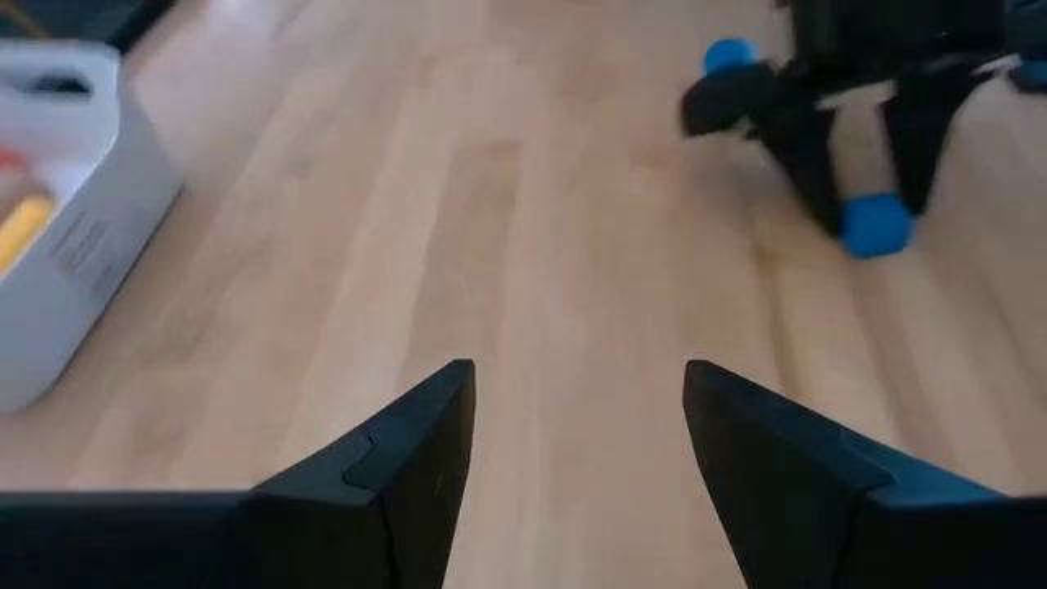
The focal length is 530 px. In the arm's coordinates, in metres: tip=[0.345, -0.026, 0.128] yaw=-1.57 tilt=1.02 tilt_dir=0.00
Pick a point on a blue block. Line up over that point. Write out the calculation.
Blue block: at (877, 220)
Spot straight below the gripper: (550, 552)
Offset right in the picture ≈ 0.183 m
Offset up in the picture ≈ 0.162 m
Picture right, in the arm's axes = (cos(yaw), sin(yaw)) = (cos(-1.57), sin(-1.57)) = (0.001, -1.000)
Picture up, in the arm's axes = (-sin(yaw), cos(yaw)) = (1.000, 0.001)
Move = offset right × picture right + offset up × picture up = 0.183 × (0.001, -1.000) + 0.162 × (1.000, 0.001) = (0.162, -0.183) m
Goal = tip + move = (0.345, -0.026) + (0.162, -0.183) = (0.507, -0.209) m
Length of the move = √(0.162² + (-0.183)²) = 0.244 m
Lined up to begin with (within 0.02 m)? 0.244 ≥ 0.02, so no
